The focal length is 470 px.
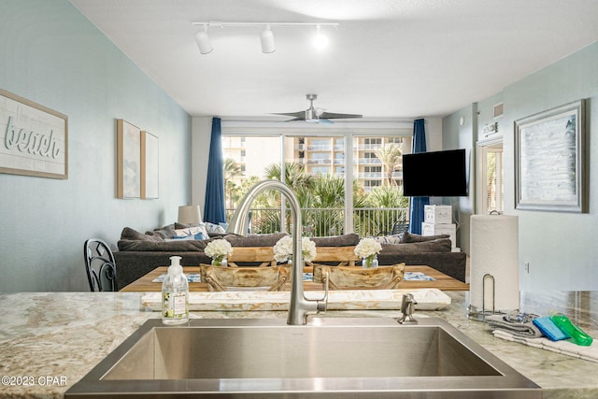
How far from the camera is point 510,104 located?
19.4ft

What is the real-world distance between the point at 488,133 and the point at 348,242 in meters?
3.97

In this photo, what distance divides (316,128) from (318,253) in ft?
18.1

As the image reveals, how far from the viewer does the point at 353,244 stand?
12.2 ft

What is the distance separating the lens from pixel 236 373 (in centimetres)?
122

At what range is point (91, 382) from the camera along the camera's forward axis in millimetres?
876

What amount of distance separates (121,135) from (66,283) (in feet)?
5.21

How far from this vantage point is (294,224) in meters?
1.20

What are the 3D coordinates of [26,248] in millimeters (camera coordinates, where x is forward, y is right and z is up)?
(2814, -1639, -292)

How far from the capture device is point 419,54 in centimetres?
458

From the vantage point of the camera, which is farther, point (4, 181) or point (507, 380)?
point (4, 181)

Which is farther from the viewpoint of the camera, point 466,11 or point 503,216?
point 466,11

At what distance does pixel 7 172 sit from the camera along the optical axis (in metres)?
2.58

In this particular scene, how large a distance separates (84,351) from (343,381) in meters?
0.60

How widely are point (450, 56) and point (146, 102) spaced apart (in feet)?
11.0

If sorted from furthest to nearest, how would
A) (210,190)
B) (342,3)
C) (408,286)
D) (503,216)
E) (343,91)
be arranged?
(210,190) → (343,91) → (342,3) → (408,286) → (503,216)

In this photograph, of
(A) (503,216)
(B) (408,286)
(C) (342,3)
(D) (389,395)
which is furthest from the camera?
(C) (342,3)

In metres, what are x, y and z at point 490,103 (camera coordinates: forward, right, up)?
(6.64, 2.71, 1.37)

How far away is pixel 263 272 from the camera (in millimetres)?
2061

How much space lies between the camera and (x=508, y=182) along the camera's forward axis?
595 centimetres

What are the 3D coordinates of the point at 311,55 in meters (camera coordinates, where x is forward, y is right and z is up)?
(4.60, 0.12, 1.41)

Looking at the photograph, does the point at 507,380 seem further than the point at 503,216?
No

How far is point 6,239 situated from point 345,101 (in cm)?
509
